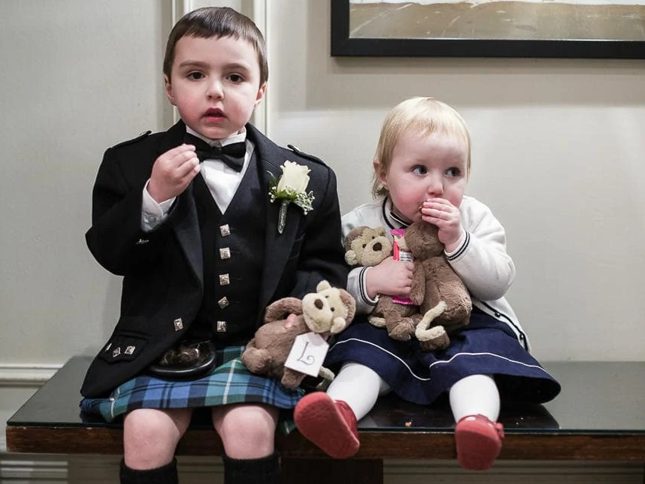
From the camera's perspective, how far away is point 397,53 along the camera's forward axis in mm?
1815

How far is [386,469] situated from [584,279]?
0.67 m

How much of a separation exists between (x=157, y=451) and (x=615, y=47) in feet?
4.40

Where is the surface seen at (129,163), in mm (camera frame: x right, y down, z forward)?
(-375, -152, 1535)

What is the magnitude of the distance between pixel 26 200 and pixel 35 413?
60 cm

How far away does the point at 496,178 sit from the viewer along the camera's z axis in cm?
190

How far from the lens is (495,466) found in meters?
1.96

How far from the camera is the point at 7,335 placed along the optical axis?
1877 mm

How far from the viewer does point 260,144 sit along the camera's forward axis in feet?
5.20

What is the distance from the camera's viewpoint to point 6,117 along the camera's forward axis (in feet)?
5.98

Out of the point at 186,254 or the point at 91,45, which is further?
the point at 91,45

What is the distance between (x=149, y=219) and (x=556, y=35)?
1036mm

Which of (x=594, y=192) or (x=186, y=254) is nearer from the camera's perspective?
(x=186, y=254)

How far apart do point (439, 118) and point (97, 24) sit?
826 mm

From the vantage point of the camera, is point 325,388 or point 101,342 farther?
point 101,342

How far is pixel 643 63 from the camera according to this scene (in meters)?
1.89

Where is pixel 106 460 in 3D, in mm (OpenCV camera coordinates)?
(-525, 530, 1903)

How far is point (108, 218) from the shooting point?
144 centimetres

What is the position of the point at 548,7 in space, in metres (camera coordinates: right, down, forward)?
(0.51, -0.53, 1.83)

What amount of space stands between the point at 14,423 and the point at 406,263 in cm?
78

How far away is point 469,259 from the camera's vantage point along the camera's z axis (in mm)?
1513
